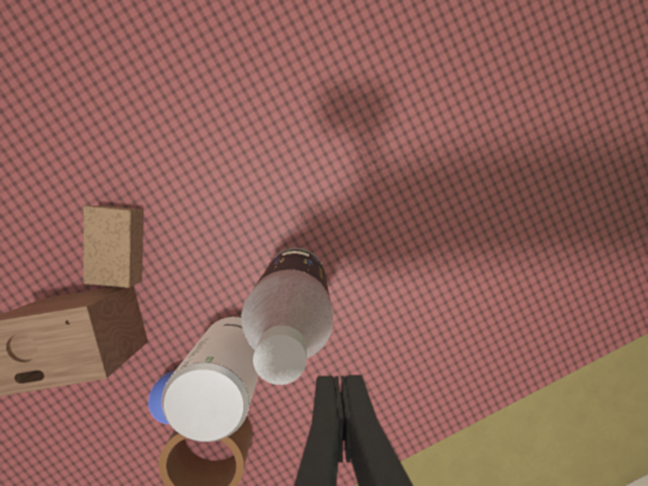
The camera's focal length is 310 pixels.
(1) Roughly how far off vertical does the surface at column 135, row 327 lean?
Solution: 0 degrees.
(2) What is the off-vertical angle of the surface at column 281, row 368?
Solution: 90 degrees.
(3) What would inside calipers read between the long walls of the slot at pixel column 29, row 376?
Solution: 11mm.
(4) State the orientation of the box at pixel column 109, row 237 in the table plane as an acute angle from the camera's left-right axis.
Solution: 84 degrees.
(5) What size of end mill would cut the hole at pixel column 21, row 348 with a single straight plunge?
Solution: 27mm.
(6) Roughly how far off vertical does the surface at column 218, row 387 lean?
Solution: 90 degrees.
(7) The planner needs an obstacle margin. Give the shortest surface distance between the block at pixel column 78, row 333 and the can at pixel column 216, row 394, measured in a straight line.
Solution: 65mm.
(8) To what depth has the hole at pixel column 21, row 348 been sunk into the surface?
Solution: 4mm.
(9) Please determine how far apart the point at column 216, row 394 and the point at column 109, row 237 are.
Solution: 196mm.
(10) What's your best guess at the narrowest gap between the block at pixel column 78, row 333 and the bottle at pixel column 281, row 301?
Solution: 151mm.
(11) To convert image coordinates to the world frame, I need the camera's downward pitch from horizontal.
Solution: 81 degrees.
